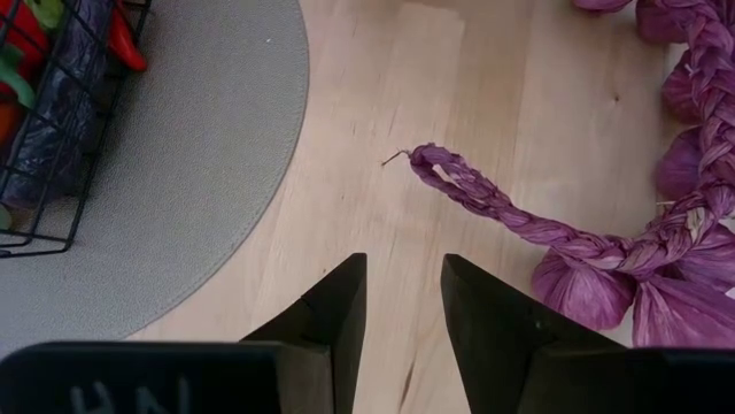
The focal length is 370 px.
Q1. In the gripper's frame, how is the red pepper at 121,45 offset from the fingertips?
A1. 17.8 centimeters to the left, 7.5 centimeters up, 17.2 centimeters forward

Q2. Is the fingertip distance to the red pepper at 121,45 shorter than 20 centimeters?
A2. no

